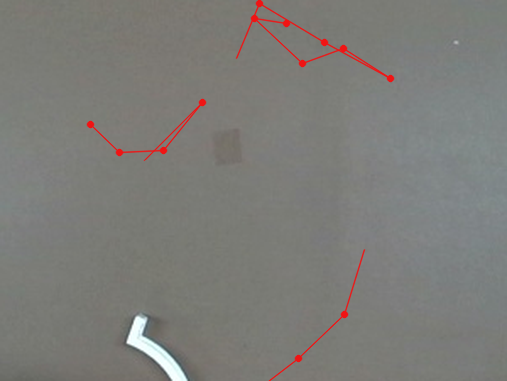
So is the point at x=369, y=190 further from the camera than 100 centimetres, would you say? Nope
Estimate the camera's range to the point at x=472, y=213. Roughly 57.9 centimetres
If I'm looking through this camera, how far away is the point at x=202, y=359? Roughly 56.6 centimetres
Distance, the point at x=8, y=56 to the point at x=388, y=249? Roughly 37.8 centimetres
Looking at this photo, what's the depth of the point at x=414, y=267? Roughly 57.5 centimetres
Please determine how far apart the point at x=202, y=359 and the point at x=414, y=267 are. Roughly 20.2 centimetres
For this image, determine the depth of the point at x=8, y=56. Roughly 59.0 centimetres
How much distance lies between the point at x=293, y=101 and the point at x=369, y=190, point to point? Roughly 10.2 centimetres
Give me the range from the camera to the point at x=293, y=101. Roughly 58.7 centimetres
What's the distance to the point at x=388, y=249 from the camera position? Roughly 57.6 centimetres
